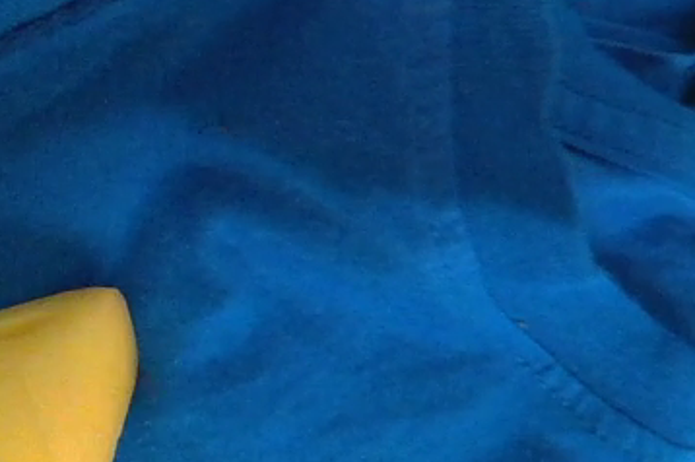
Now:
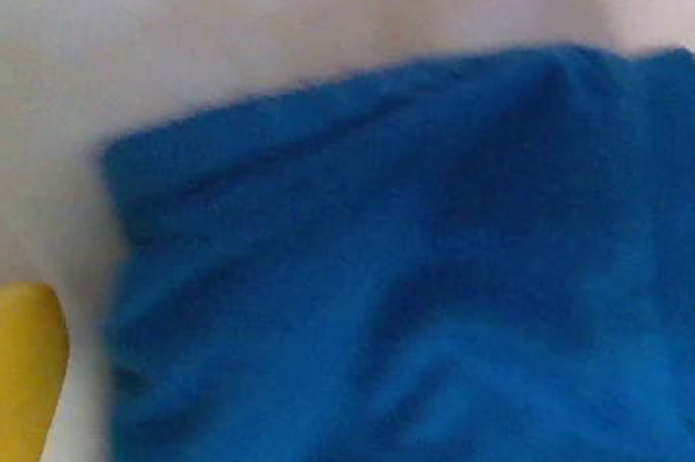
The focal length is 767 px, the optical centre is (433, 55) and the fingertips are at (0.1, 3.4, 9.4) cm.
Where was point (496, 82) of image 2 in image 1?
out of view
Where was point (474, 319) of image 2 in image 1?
[247, 230]
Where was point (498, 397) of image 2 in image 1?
[285, 304]
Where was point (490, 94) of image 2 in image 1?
out of view
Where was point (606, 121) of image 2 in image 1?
[395, 9]
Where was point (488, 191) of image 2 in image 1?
[245, 96]
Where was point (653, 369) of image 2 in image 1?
[462, 276]
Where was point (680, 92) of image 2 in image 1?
out of view
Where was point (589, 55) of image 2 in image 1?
out of view
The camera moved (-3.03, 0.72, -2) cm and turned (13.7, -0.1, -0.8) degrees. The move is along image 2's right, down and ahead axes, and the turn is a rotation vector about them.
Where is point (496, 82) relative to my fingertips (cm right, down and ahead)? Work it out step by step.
Match in image 1: out of view, so can't triangulate
Depth: about 10.8 cm
Right of the camera = (x - centre x) * depth / focal length = (496 - 433) * 10.8 / 767 = 0.9 cm
Down from the camera = (y - centre y) * depth / focal length = (82 - 55) * 10.8 / 767 = 0.4 cm
From the fingertips = (right, down, depth) - fingertips = (0.9, 0.4, 10.8) - (0.1, 3.4, 9.4) = (0.8, -3.0, 1.4) cm
Would the fingertips close on that exact spot? no
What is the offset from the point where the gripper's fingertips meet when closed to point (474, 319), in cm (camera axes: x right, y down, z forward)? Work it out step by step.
Match in image 1: (247, 230)
Lens distortion: small
With the camera's turn undone = (247, 230) rotated by (-13.7, 0.1, 0.8) degrees = (228, 435)
Disparity in x = 228 - 474 = -246 px
Pixels from centre = 228 - 433 = -205 px
Depth = (focal length * move right - pixels from centre * move ahead) / disparity = (767 * (-3.03) - (-205) * (-2)) / (-246) = (-2324.01 - 410) / (-246) = -2734.01 / (-246) = 11.1 cm
Right of the camera = (x - centre x) * depth / focal length = (474 - 433) * 11.1 / 767 = 0.6 cm
Down from the camera = (y - centre y) * depth / focal length = (319 - 55) * 11.1 / 767 = 3.8 cm
From the fingertips = (right, down, depth) - fingertips = (0.6, 3.8, 11.1) - (0.1, 3.4, 9.4) = (0.5, 0.4, 1.7) cm
Would the fingertips close on that exact spot? maybe
